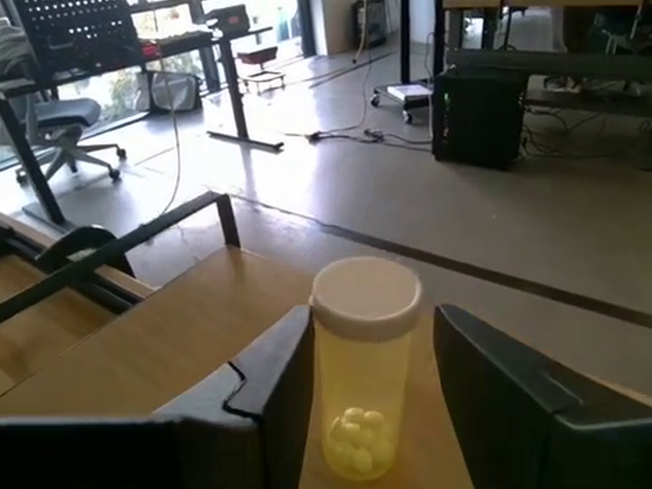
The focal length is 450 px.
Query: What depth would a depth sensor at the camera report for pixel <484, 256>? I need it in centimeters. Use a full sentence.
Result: From the viewpoint of this photo, pixel <484, 256> is 188 centimetres away.
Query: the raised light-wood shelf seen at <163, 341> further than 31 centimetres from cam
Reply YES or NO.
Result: NO
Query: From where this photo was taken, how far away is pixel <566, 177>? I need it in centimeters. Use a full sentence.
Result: Looking through the camera, pixel <566, 177> is about 239 centimetres away.
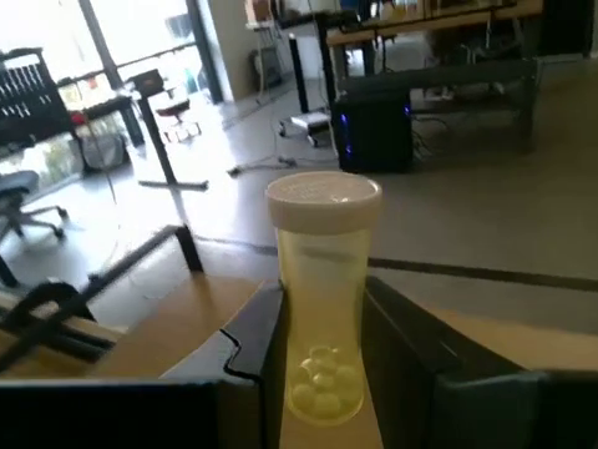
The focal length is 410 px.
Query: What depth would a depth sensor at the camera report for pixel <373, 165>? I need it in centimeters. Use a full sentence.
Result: From the viewpoint of this photo, pixel <373, 165> is 272 centimetres away.
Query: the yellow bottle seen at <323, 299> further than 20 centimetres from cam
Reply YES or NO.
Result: NO
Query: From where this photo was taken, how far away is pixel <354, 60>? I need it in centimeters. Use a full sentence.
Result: Looking through the camera, pixel <354, 60> is about 335 centimetres away.
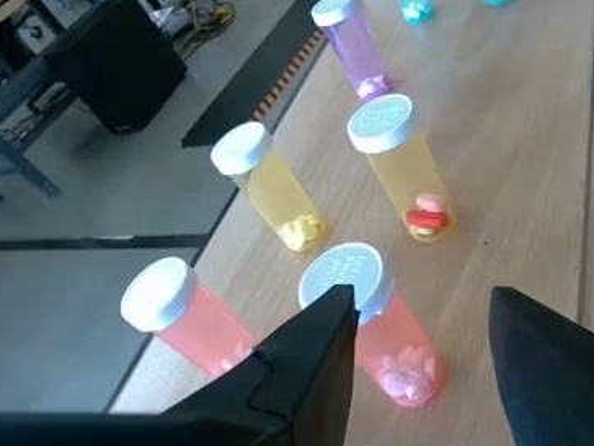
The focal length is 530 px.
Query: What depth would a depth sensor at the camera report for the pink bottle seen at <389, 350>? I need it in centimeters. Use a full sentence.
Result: From the viewpoint of this photo, the pink bottle seen at <389, 350> is 16 centimetres away.
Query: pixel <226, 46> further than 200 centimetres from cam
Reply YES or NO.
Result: YES
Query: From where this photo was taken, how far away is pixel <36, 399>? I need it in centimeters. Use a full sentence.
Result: Looking through the camera, pixel <36, 399> is about 202 centimetres away.
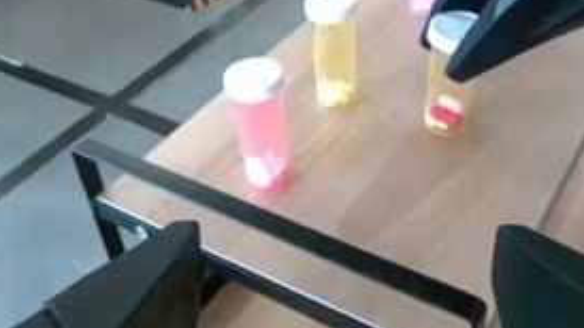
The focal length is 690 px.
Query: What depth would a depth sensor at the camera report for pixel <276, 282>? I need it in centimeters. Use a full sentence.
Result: From the viewpoint of this photo, pixel <276, 282> is 30 centimetres away.
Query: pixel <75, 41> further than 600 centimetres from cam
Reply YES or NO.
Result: NO
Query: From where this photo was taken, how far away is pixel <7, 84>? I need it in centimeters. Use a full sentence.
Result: Looking through the camera, pixel <7, 84> is about 238 centimetres away.
